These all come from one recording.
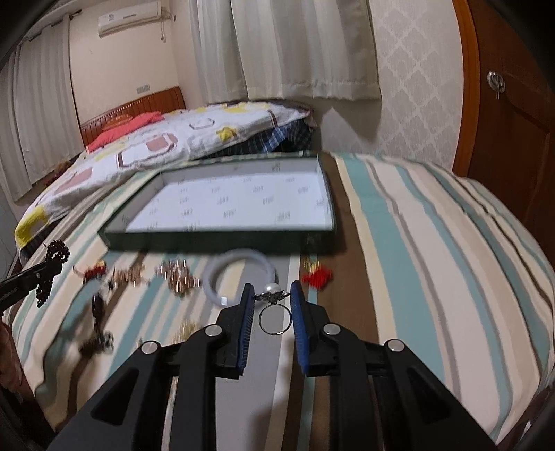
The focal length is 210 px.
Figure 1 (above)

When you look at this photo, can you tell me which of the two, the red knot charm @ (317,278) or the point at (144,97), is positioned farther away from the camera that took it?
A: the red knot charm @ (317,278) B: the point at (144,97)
B

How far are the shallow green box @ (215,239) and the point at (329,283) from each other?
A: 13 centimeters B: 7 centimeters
A

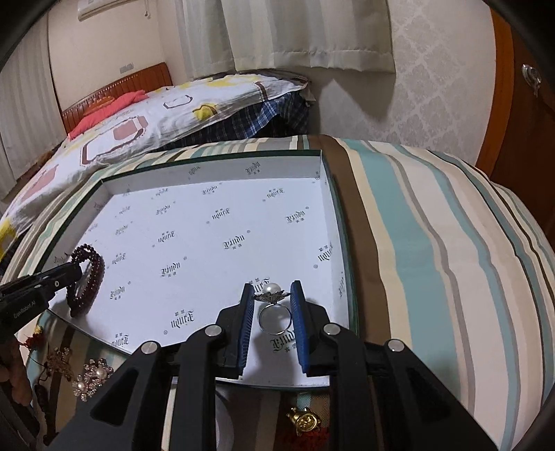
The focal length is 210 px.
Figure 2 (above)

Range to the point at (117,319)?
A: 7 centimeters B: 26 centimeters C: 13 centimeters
C

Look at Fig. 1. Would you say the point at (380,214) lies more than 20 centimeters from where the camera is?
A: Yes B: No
A

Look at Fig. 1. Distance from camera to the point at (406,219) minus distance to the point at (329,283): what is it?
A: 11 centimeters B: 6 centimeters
B

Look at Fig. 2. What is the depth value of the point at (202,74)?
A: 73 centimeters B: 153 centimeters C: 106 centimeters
C

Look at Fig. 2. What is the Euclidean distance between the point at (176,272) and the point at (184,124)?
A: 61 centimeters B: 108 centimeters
A

